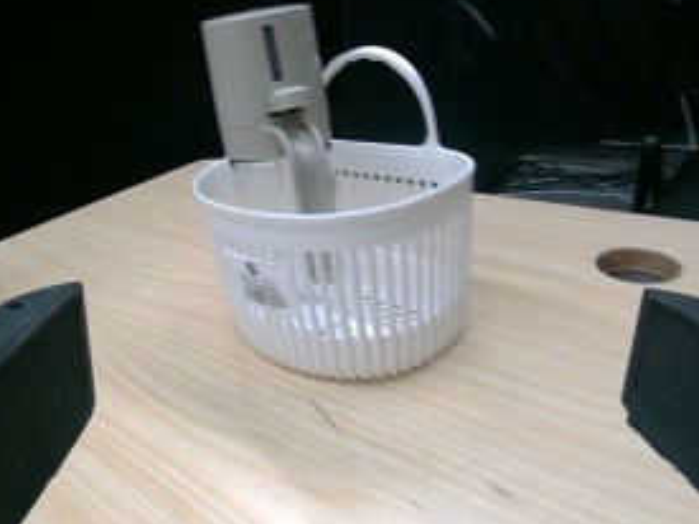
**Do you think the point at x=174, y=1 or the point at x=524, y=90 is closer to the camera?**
The point at x=174, y=1.

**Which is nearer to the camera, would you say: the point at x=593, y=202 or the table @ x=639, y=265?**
The table @ x=639, y=265.

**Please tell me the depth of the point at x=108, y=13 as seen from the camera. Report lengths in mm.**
About 1319 millimetres.

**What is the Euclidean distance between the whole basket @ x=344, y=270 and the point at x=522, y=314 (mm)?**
About 137 millimetres.

